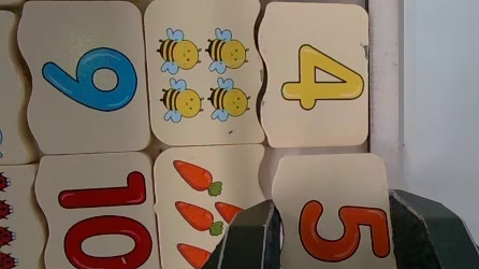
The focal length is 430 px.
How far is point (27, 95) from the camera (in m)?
0.100
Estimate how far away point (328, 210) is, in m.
0.095
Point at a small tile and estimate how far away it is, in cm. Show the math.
Pixel: (331, 201)
Edges: (284, 235), (390, 224)
Size in the image = √((390 − 284)² + (235 − 224)²) = 107 px
Physical size ≈ 2.4 cm
Distance = focal length × physical size ÷ size in the image = 430 × 2.4 ÷ 107 = 9.6 cm
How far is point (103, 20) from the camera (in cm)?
9.9
